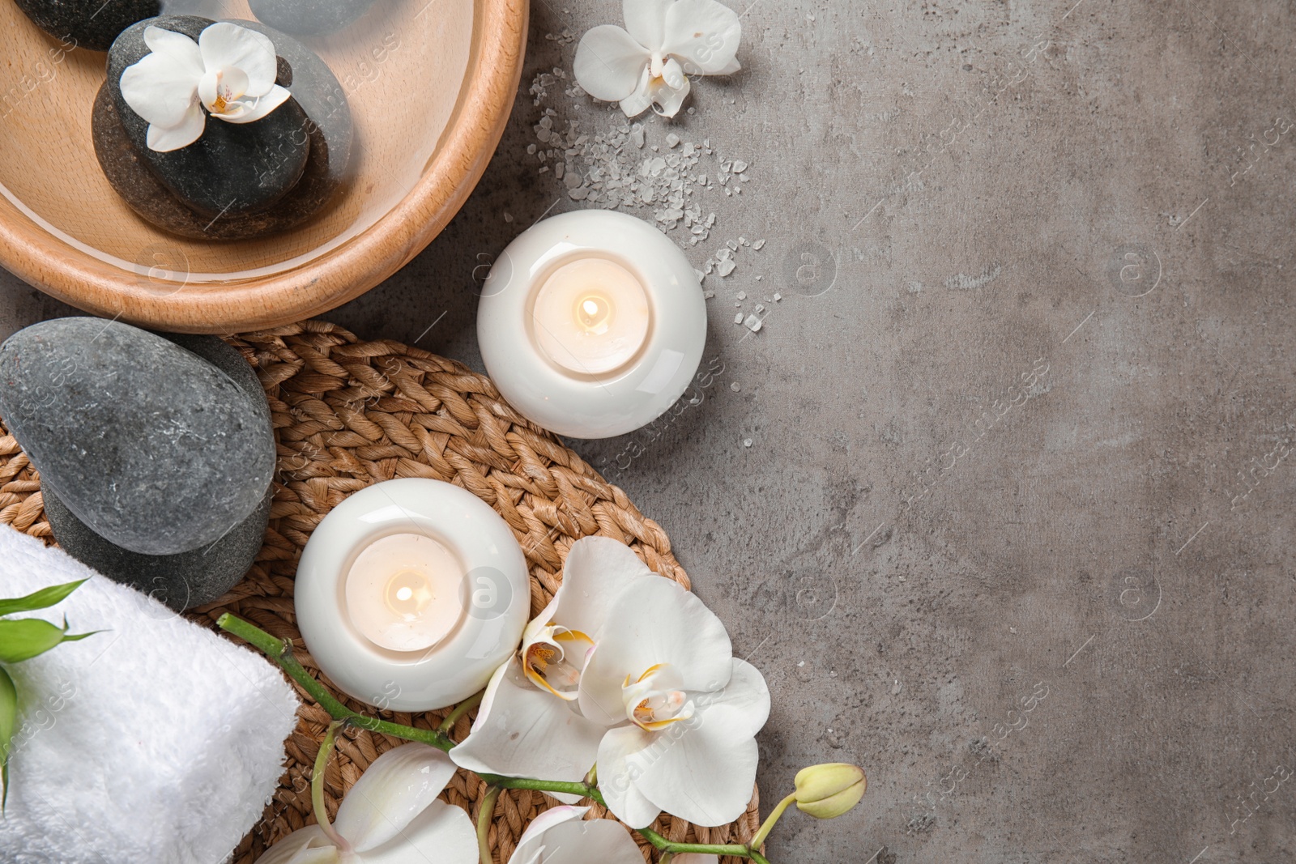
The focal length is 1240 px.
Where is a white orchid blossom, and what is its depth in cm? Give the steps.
Location: (625, 695)
Endpoints: (524, 641), (755, 763)
Span in the image = sqrt((755 - 524)**2 + (763 - 641)**2) = 261 px
True span ~ 8.7 cm
Depth = focal length * true span / span in the image = 1240 * 8.7 / 261 = 41.3 cm
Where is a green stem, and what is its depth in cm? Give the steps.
Location: (317, 688)
Endpoints: (217, 621), (447, 751)
Span in the image = sqrt((447 - 217)**2 + (751 - 621)**2) = 264 px
True span ~ 8.3 cm
Depth = focal length * true span / span in the image = 1240 * 8.3 / 264 = 39.0 cm
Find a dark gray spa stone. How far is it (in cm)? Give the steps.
Location: (245, 224)
Endpoints: (113, 185), (351, 125)
Span in the image = sqrt((351 - 113)**2 + (185 - 125)**2) = 245 px
True span ~ 7.7 cm
Depth = focal length * true span / span in the image = 1240 * 7.7 / 245 = 39.0 cm
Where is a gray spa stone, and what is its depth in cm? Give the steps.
Location: (166, 569)
Endpoints: (60, 546), (252, 563)
Span in the image = sqrt((252 - 60)**2 + (563 - 546)**2) = 193 px
True span ~ 6.3 cm
Depth = focal length * true span / span in the image = 1240 * 6.3 / 193 = 40.5 cm
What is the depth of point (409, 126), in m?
0.400
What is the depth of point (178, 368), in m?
0.378
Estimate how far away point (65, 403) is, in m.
0.364
